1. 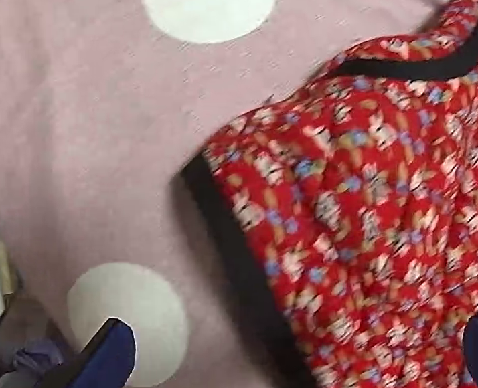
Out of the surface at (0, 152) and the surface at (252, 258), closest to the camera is the surface at (252, 258).
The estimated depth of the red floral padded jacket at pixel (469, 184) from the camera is 0.198 meters.
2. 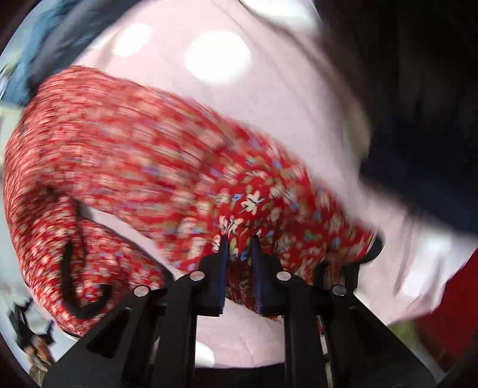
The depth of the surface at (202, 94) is 0.178 meters.
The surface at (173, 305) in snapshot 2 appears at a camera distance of 0.060 meters.
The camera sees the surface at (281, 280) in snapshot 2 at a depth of 0.078 meters.
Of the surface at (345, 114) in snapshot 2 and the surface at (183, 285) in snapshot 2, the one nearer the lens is the surface at (183, 285) in snapshot 2.
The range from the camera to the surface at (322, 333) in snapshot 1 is 0.179 meters.
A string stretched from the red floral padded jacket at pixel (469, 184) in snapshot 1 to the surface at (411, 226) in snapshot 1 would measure 0.051 meters.
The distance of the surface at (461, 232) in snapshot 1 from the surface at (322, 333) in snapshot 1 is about 0.093 meters.
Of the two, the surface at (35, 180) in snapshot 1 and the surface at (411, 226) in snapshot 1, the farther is the surface at (35, 180) in snapshot 1.
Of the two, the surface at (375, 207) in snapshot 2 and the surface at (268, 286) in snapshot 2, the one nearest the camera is the surface at (268, 286) in snapshot 2.
